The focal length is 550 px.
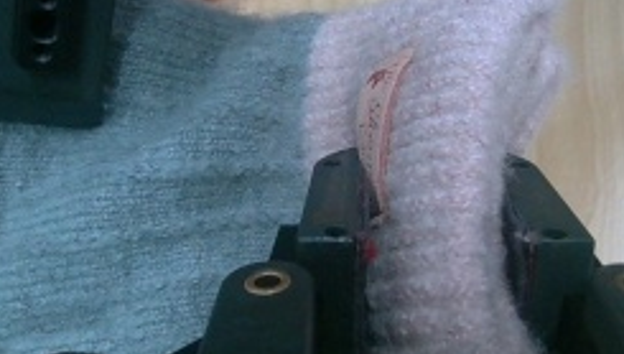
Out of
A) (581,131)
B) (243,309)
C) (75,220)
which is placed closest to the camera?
(243,309)

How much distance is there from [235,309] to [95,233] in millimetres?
60

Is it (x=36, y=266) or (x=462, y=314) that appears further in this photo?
(x=36, y=266)

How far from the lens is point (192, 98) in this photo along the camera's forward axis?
0.14 meters

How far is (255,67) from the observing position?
0.14 metres

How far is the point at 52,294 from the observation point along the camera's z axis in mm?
115

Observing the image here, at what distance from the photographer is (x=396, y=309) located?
84mm

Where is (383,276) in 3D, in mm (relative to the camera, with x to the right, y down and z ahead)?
(11, 16, 87)

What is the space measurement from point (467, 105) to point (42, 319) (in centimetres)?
9.3

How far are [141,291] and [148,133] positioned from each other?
36 mm

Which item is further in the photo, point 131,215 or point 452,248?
point 131,215

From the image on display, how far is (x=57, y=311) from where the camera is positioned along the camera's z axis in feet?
0.38

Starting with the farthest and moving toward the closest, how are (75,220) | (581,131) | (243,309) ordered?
(581,131), (75,220), (243,309)

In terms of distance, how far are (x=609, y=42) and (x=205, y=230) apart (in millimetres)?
201

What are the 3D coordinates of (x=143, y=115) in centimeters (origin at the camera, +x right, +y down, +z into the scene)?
(-3.8, -1.4, 13.2)

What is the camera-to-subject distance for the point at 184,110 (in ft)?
0.44

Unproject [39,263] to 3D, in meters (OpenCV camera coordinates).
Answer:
(-0.054, 0.017, 0.116)

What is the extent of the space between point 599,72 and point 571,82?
0.01 m

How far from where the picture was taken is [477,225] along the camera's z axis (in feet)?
0.27

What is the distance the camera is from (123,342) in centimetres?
11.1

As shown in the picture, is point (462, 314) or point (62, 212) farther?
point (62, 212)

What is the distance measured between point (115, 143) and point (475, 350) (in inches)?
3.52

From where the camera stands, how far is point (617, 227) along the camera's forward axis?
7.87 inches
